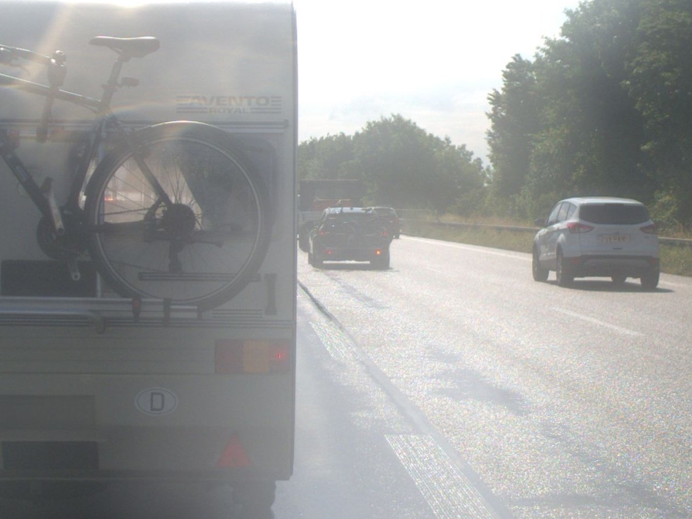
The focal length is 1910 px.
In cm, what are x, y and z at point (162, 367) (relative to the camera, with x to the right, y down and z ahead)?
(-71, 41, 735)

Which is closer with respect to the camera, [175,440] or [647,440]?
[175,440]

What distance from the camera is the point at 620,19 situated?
60.1m

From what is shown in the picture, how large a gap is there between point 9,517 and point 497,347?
13.2 metres

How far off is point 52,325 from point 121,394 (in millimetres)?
584

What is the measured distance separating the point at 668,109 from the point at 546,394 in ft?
146

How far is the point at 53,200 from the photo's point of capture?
6862 millimetres

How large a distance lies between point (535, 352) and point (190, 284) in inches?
500

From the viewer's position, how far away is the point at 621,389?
1580 centimetres

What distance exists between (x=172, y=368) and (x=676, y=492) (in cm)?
386

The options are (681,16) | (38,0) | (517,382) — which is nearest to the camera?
(38,0)

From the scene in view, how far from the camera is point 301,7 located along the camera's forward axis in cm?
773

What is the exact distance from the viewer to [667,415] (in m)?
13.9

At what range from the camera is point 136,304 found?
22.9ft

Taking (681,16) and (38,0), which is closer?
(38,0)

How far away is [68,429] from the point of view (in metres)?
7.51

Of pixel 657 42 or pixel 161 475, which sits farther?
pixel 657 42

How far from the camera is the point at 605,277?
34.8m

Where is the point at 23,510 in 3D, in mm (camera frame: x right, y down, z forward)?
(-1313, 1016, 7749)

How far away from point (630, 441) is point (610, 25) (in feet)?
190

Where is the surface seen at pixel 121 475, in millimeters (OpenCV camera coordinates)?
(-877, 838, 7442)

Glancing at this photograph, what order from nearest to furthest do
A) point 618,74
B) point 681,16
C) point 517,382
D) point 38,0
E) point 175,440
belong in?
point 175,440
point 38,0
point 517,382
point 681,16
point 618,74

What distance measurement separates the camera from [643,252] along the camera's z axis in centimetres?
3413
